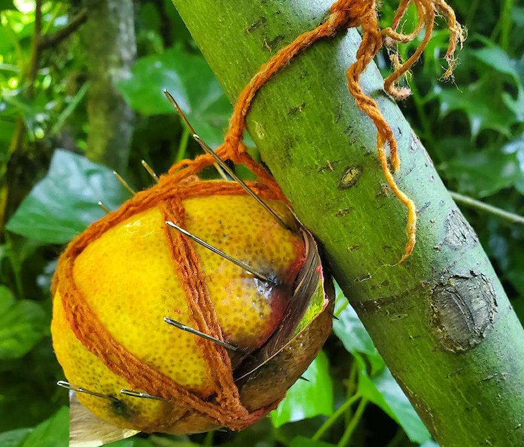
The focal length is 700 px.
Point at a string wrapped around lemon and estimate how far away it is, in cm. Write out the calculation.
Position in the image: (193, 299)
Edges: (62, 367), (315, 249)
Size in pixels = sqrt((315 - 62)^2 + (367 - 249)^2) = 279 px
Actual size: about 7.4 cm
Distance = focal length * actual size / size in pixels = 700 * 7.4 / 279 = 18.6 cm
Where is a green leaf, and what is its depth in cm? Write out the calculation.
Position in the image: (66, 200)
Edges: (12, 231), (111, 170)
Size in pixels = sqrt((111 - 12)^2 + (231 - 170)^2) = 116 px
Actual size: about 4.9 cm
Distance = focal length * actual size / size in pixels = 700 * 4.9 / 116 = 29.6 cm
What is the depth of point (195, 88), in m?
0.332
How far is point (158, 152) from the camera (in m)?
0.390
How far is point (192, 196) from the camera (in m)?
0.197
